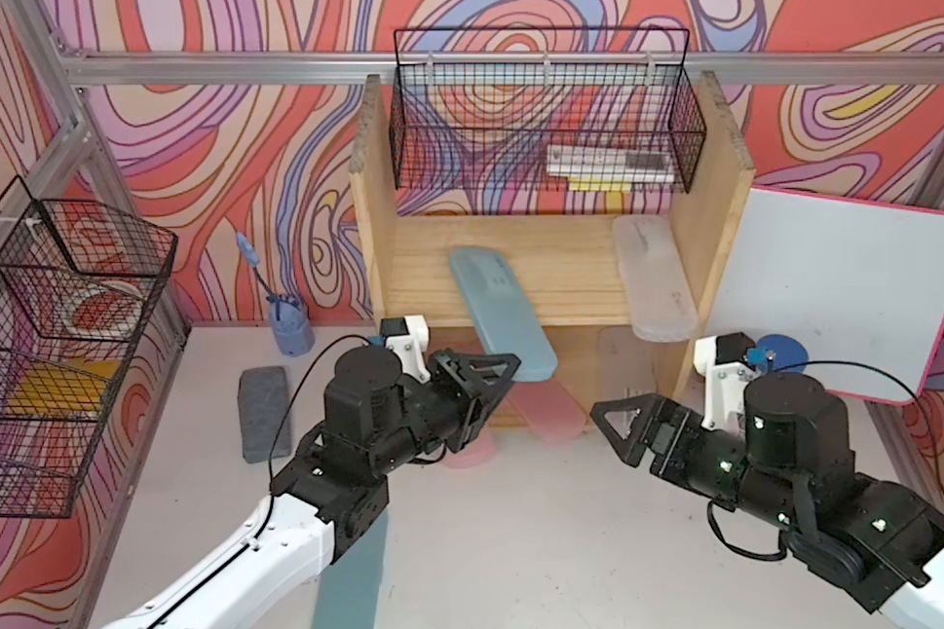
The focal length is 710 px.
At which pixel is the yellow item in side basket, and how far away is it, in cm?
(76, 387), 72.6 cm
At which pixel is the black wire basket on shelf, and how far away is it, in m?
(547, 107), 0.982 m
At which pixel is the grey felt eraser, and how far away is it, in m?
(263, 389), 1.105 m
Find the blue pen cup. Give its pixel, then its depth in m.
(292, 317), 1.127 m
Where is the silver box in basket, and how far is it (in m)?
(585, 166), 0.833 m
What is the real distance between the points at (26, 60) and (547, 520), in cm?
87.9
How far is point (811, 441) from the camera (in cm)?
50.3
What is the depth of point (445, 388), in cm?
68.2
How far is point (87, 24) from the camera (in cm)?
88.4
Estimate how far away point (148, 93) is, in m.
0.950
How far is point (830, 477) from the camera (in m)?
0.524
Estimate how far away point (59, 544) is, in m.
0.901
